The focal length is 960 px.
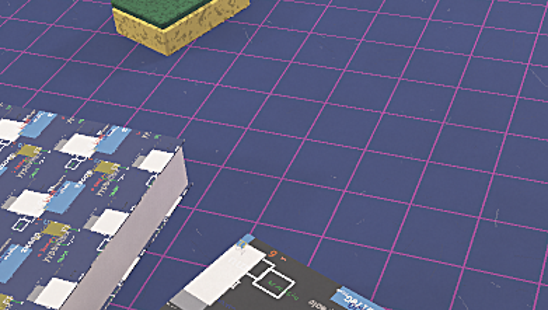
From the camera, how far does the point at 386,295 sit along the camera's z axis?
1.577ft

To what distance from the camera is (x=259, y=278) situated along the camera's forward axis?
0.448 metres

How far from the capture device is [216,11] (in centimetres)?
68.4

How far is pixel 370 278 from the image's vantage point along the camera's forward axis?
0.490 m

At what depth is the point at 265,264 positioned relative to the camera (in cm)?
45.5

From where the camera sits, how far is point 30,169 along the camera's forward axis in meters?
0.529

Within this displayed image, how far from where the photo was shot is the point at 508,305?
0.469 metres

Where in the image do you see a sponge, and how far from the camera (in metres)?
[181, 3], 0.666 metres
